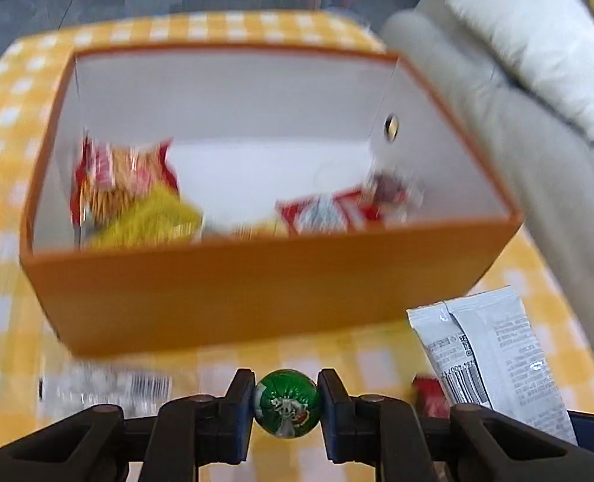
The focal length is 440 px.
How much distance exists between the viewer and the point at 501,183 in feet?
0.922

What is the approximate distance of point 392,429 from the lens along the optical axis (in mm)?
84

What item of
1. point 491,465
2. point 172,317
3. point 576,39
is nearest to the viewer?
point 491,465

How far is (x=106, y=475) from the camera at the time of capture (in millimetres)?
72

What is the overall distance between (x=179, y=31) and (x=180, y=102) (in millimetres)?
279

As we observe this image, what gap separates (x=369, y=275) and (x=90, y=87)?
0.894 feet

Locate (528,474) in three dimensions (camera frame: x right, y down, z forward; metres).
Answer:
(0.040, 0.039, 0.060)

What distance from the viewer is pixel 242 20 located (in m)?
0.621

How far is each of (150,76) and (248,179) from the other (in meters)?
0.128

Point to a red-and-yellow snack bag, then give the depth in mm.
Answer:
(124, 176), 309 mm

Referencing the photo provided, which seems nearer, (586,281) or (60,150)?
(60,150)

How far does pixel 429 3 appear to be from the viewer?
861mm

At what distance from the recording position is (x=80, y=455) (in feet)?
0.223

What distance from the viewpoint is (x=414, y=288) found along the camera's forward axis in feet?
0.951

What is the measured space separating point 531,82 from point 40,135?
29.08 inches

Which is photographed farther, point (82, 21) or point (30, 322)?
point (82, 21)

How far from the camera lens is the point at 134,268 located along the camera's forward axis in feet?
0.657

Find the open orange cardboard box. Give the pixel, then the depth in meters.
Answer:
(230, 288), 0.234 meters

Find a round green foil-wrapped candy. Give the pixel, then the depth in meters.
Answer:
(286, 404), 0.128 meters

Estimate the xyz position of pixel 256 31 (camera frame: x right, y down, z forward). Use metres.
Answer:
(-0.059, -0.312, 0.602)

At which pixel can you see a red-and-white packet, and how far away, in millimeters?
(331,211), 351 millimeters
